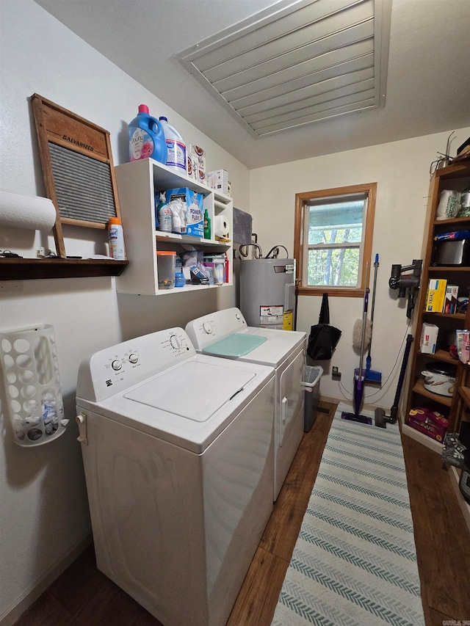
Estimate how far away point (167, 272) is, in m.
1.408
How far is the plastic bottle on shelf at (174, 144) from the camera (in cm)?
131.8
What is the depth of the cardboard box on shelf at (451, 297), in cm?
193.1
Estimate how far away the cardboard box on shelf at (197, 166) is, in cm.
156.7
